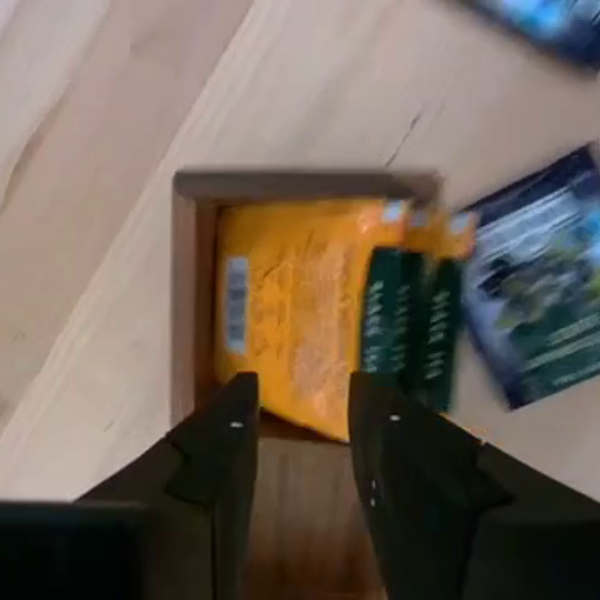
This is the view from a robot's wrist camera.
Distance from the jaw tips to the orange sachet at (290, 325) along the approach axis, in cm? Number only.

5.3

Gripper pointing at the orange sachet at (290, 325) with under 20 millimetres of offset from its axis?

yes

